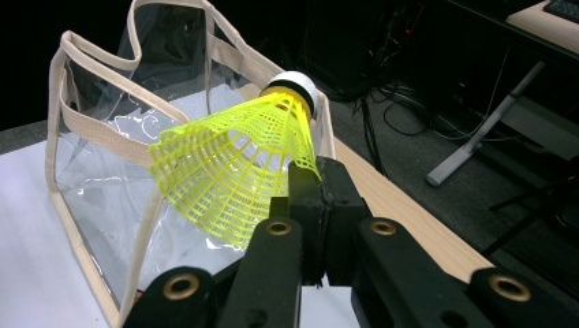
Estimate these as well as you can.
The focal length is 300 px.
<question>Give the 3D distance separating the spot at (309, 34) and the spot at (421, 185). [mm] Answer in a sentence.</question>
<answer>The spot at (309, 34) and the spot at (421, 185) sit about 988 mm from each other.</answer>
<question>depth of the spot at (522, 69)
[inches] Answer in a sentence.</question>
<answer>The range from the camera to the spot at (522, 69) is 51.9 in.</answer>
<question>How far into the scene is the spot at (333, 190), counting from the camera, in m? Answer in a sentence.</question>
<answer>The range from the camera to the spot at (333, 190) is 0.087 m.</answer>
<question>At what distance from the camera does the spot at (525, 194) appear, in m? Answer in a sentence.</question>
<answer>The distance from the camera to the spot at (525, 194) is 1.073 m.</answer>
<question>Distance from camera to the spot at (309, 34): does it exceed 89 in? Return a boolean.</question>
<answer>False</answer>
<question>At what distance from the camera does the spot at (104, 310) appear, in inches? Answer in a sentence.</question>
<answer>The spot at (104, 310) sits 11.5 in from the camera.</answer>
